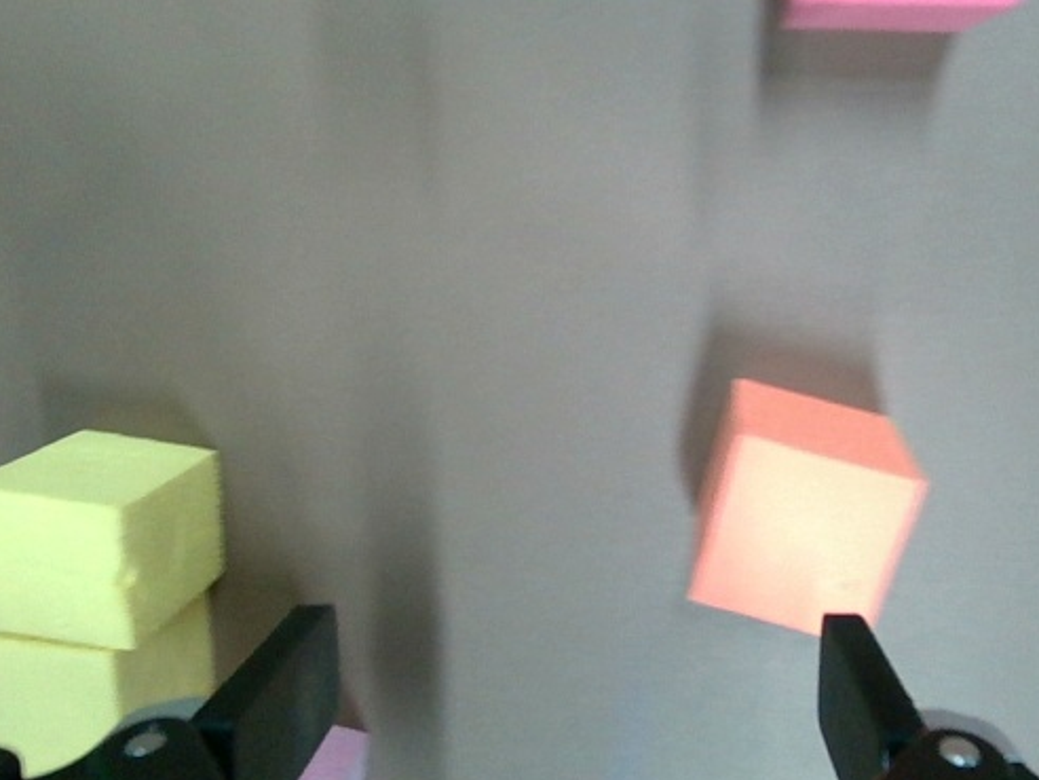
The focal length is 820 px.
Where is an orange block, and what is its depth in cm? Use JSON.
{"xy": [816, 485], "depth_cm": 25.9}
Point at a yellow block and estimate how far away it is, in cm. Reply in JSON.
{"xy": [91, 535], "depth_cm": 28.9}
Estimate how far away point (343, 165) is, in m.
0.309
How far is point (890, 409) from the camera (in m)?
0.312
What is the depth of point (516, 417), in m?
0.326
